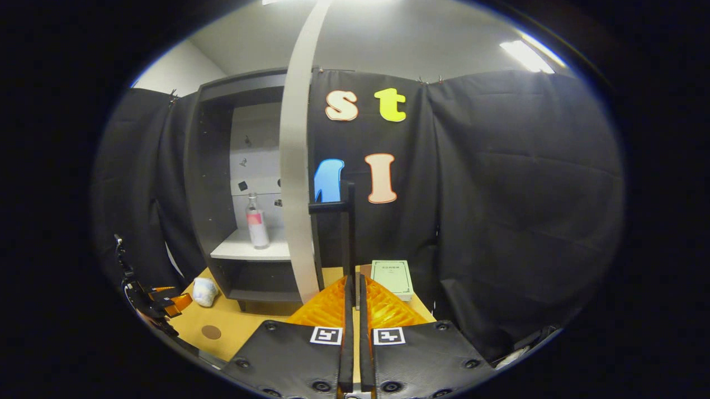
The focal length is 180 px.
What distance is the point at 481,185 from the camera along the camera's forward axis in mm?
569

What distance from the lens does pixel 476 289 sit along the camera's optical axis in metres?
0.553

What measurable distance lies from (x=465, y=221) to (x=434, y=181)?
0.838 ft

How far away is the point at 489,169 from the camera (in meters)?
0.530

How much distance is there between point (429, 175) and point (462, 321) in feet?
2.716

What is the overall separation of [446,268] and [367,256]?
395 mm

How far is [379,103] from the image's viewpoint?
0.686 m

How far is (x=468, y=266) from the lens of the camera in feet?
1.993

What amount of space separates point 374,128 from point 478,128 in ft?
1.447

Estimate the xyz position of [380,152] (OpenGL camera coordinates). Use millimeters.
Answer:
(110, 227, -726)

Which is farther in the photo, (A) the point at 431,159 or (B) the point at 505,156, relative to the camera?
(A) the point at 431,159

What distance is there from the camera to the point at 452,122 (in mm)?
643

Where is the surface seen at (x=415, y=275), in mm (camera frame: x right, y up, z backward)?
(317, -448, -817)

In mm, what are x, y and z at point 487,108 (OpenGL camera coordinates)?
(525, 415, -471)

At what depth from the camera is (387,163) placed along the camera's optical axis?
74.1 centimetres

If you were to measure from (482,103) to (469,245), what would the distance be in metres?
0.680

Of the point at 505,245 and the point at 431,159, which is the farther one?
the point at 431,159

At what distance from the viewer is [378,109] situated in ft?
2.262

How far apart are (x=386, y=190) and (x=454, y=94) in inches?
24.70

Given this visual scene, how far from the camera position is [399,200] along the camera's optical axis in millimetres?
780

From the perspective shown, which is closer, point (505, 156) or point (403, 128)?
point (505, 156)
